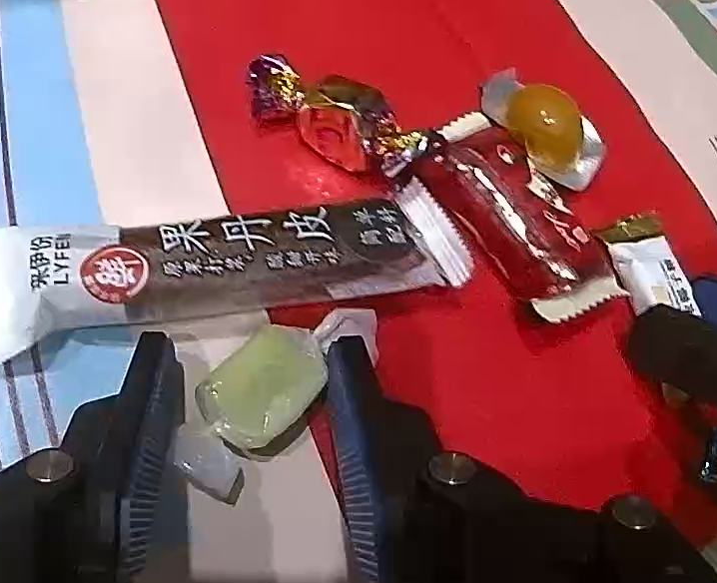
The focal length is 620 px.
Kindly provide the distance between pixel (378, 515) and pixel (41, 202). Report lengths in cm. A rough figure will do.
Answer: 11
What depth would a depth sensor at the camera report for the green candy at (261, 394) (cm)? A rough figure will do.
Answer: 12
How far is the long dark fruit-leather bar at (219, 270) located from the green candy at (261, 394) (cm)? A rough figure will do.
Answer: 3
Depth estimate for pixel (41, 202), please. Report lengths in cm. A rough figure will do.
Answer: 13
Can you estimate how far pixel (406, 85) is from pixel (188, 215) (cm)? A rough figure will do.
Answer: 8
Which has the lower depth value, the long dark fruit-leather bar at (219, 270) or pixel (647, 219)?
Answer: long dark fruit-leather bar at (219, 270)
How far apart are pixel (520, 261) and pixel (647, 219) in real space, point to point (cm)? A rough figure will do.
Answer: 6
